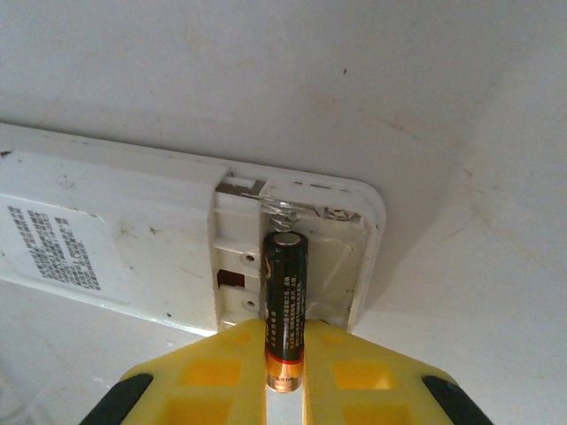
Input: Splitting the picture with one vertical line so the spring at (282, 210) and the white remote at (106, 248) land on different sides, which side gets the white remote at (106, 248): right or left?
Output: left
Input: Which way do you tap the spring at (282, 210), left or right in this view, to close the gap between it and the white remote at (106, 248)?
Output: left
